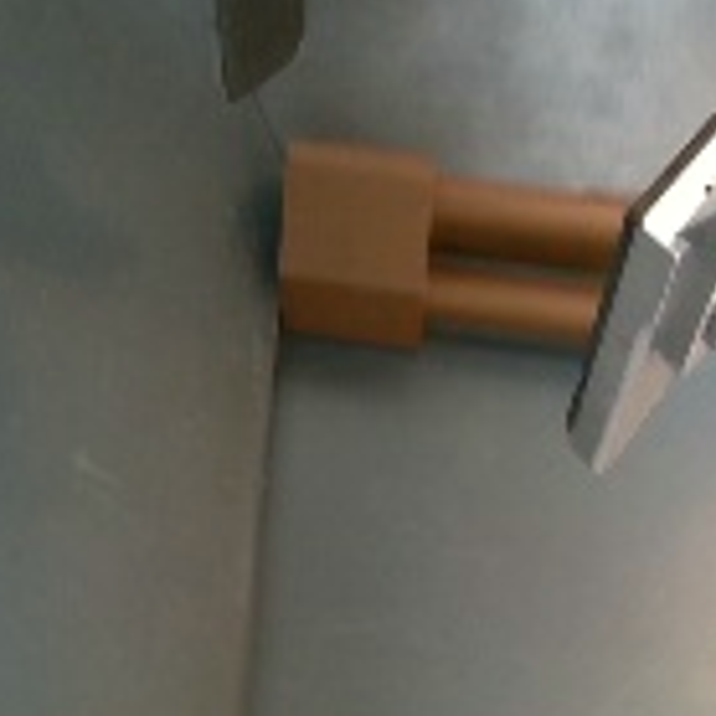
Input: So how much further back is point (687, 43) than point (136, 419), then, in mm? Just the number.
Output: 71
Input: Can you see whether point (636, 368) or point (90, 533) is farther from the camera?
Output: point (90, 533)
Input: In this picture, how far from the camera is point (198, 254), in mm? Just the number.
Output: 210
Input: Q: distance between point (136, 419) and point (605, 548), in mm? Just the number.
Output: 119
